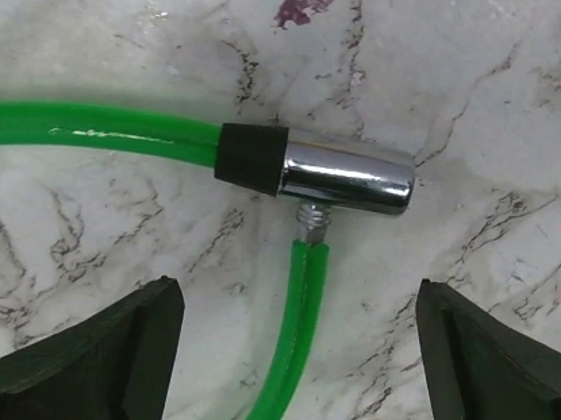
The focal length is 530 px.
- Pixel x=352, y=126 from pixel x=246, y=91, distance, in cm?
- 3.4 cm
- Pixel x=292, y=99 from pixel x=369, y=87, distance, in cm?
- 2.4 cm
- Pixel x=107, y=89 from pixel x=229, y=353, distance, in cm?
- 10.8 cm
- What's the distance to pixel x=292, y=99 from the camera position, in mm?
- 163 mm
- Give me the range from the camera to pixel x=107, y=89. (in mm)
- 164 mm
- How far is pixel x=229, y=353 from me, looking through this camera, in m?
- 0.210 m
